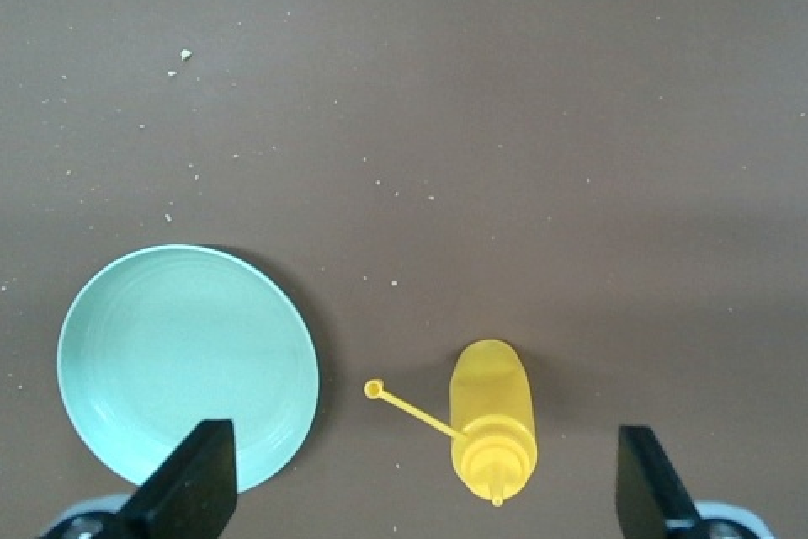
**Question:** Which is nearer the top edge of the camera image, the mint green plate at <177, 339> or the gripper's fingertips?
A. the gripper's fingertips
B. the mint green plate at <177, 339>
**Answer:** B. the mint green plate at <177, 339>

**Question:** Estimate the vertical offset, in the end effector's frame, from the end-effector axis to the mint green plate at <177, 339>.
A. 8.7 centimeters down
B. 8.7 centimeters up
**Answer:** A. 8.7 centimeters down

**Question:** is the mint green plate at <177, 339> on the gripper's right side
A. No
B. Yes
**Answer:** A. No

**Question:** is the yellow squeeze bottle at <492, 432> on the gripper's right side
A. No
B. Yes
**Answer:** B. Yes

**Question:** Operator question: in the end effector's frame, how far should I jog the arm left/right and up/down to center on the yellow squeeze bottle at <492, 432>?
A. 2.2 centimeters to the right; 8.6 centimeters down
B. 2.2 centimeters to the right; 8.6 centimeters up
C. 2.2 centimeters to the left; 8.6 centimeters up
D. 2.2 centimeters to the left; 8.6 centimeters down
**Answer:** A. 2.2 centimeters to the right; 8.6 centimeters down

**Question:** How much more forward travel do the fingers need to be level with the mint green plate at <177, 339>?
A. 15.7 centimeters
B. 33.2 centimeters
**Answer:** B. 33.2 centimeters

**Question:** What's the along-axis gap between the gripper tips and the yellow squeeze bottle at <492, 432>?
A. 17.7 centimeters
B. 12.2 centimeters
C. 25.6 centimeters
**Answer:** A. 17.7 centimeters

